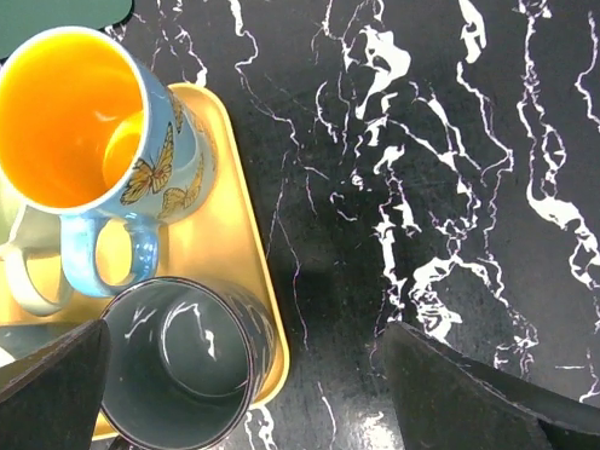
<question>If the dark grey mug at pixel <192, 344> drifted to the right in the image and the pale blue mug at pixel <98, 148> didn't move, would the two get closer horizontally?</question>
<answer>no</answer>
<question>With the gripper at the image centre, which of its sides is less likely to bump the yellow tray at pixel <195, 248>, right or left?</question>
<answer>right</answer>
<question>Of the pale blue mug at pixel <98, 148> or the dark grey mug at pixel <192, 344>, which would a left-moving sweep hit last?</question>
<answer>the pale blue mug</answer>
